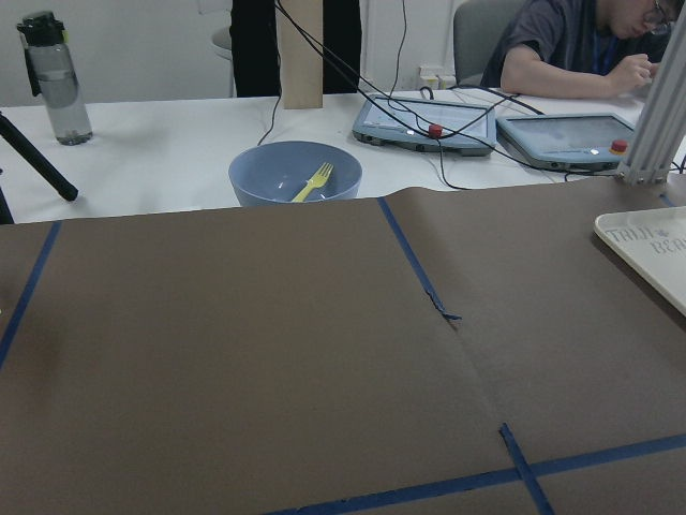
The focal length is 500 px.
The estimated depth of the spot at pixel x=36, y=387 from the camera is 40.4 centimeters.
From the viewpoint of this photo, the spot at pixel x=502, y=399 is 41.3 centimeters away.
Relative to the camera, the spot at pixel x=134, y=413 sits at a depth of 38.9 centimeters.
Relative to the camera, the spot at pixel x=605, y=304 sits at a depth of 51.4 centimeters.
